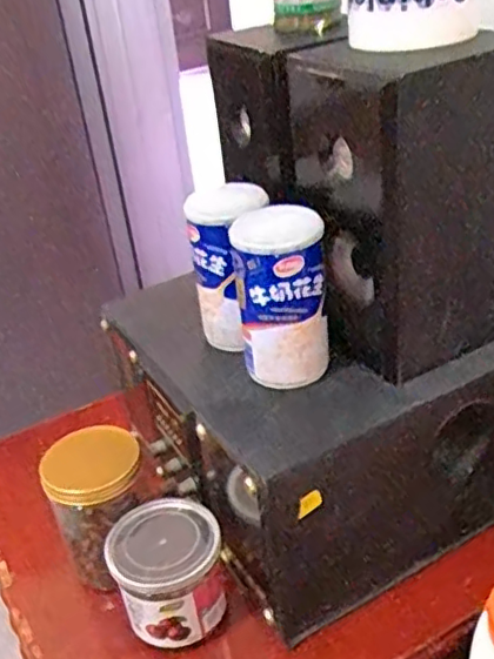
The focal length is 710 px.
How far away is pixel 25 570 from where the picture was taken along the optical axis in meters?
0.639

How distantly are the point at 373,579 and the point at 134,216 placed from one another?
156.7 cm

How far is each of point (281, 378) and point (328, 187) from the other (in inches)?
5.77

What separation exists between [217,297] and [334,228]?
0.107 metres

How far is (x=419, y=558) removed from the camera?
1.941ft

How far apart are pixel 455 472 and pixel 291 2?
1.303 ft

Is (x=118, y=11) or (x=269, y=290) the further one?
(x=118, y=11)

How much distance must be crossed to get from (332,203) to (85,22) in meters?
1.249

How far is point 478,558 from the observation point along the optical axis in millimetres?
593

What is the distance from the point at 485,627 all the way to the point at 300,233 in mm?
302

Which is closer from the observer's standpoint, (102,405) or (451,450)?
(451,450)

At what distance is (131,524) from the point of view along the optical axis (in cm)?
55.6

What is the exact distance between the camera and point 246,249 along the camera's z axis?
497 millimetres

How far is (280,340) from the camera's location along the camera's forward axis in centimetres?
52.1

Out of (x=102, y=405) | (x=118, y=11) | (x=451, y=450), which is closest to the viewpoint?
(x=451, y=450)

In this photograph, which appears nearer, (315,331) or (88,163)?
(315,331)

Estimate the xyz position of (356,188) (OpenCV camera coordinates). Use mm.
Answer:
(80, -102, 525)

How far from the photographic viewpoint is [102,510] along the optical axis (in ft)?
1.978

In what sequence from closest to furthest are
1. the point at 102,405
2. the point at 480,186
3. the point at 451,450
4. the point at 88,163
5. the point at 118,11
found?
the point at 480,186
the point at 451,450
the point at 102,405
the point at 118,11
the point at 88,163

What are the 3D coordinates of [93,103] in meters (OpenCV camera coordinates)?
(-0.369, -0.541, 1.746)

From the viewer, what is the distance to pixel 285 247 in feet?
1.594

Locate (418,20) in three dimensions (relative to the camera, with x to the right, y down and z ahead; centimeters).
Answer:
(11.0, -19.8, 47.0)

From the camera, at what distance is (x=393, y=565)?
581 millimetres
